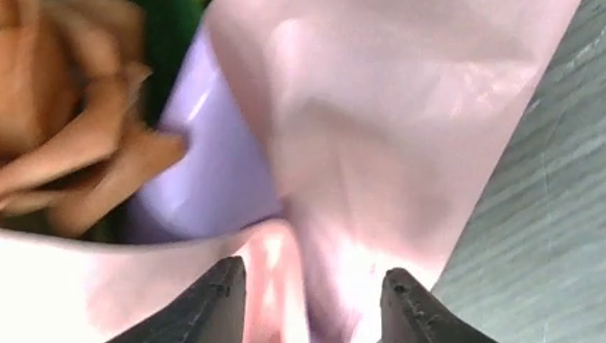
For this image, is the camera closer to the spot at [198, 59] or not, when compared with the spot at [482, 220]?
Answer:
yes
what depth is the spot at [519, 105] at
(in cm) Use a full sentence.
Answer:
The spot at [519, 105] appears at a camera distance of 12.5 centimetres.
If I'm looking through this camera, how far away is the spot at [222, 167] (cm)? Use a full sentence.
Answer:
The z-distance from the camera to the spot at [222, 167] is 12.5 centimetres.
